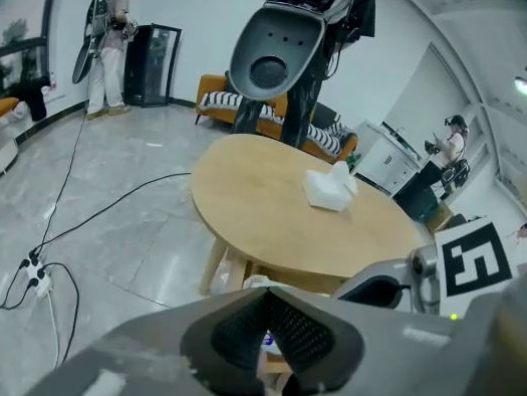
The white tissue pack width? [m] Number only. 0.119
At what distance from the camera does the striped sofa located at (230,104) appear? [m] Number only. 1.218
